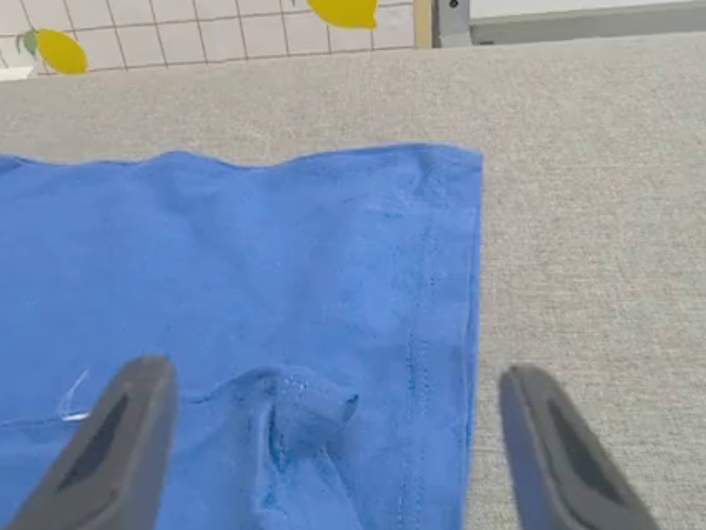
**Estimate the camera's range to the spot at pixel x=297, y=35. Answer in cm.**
82.0

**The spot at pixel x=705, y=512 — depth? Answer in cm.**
20.5

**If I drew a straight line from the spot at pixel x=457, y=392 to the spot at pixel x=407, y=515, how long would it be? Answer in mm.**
42

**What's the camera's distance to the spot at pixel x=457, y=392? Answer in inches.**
9.2

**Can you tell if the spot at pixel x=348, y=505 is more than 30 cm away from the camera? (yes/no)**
No

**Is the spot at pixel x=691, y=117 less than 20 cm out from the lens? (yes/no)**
No

